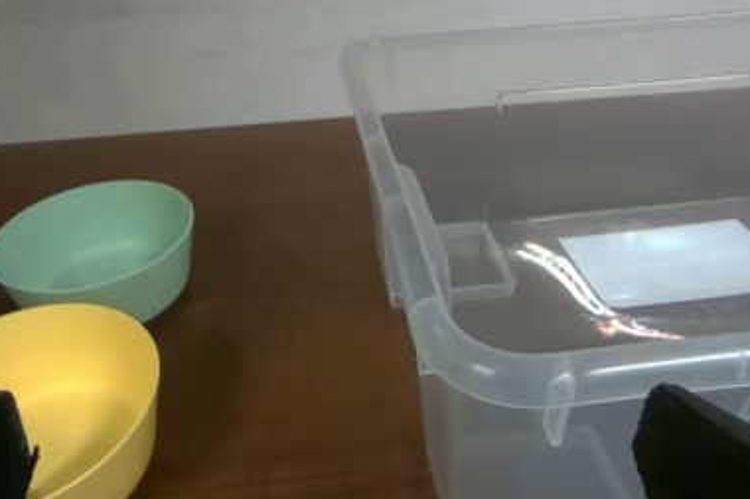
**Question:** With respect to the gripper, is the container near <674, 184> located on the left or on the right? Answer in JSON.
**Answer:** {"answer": "right"}

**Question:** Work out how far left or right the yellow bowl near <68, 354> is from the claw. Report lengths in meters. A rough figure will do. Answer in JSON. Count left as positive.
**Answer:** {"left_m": 0.13}

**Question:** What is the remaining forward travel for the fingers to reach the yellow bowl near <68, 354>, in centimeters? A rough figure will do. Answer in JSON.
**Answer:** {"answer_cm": 18}

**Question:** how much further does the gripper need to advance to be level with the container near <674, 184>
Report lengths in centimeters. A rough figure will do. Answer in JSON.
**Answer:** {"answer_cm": 33}

